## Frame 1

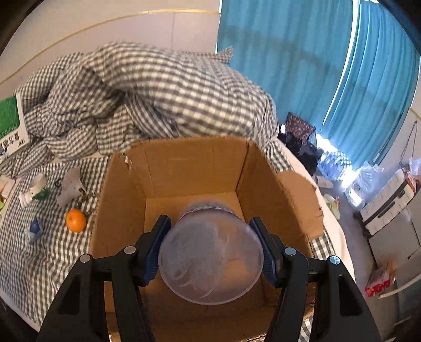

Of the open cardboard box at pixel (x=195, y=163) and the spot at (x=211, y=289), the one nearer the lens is the spot at (x=211, y=289).
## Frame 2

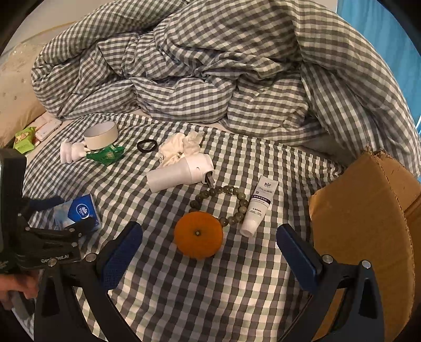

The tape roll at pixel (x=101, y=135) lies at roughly 11 inches from the camera.
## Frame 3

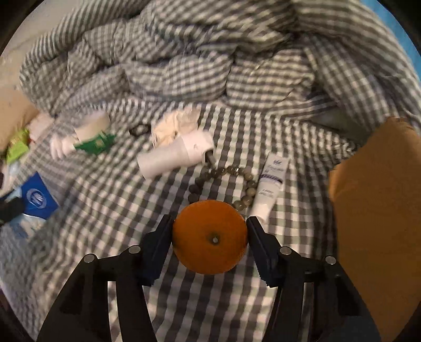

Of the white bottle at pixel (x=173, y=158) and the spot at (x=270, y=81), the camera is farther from the spot at (x=270, y=81).
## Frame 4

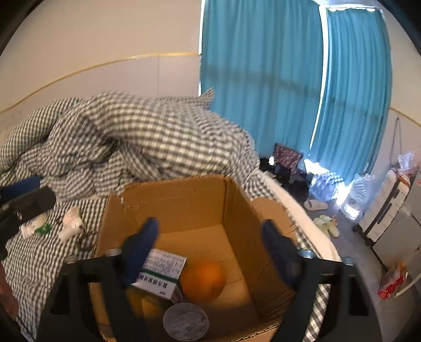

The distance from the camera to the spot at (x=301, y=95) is 60 inches.
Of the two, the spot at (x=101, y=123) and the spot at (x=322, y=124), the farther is the spot at (x=322, y=124).
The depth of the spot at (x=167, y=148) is 13 inches.
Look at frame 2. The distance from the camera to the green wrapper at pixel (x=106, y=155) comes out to 9 inches.
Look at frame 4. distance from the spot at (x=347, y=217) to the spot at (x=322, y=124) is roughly 48 inches
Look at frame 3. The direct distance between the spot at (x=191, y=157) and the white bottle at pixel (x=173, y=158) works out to 1 inch.
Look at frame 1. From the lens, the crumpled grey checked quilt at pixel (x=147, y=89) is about 10 inches away.
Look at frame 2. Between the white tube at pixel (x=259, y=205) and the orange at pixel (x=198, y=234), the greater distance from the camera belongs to the white tube.
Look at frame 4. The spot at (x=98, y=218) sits 16 inches from the camera.
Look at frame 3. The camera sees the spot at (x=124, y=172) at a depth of 8 inches.
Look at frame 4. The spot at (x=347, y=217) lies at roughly 45 inches from the camera.
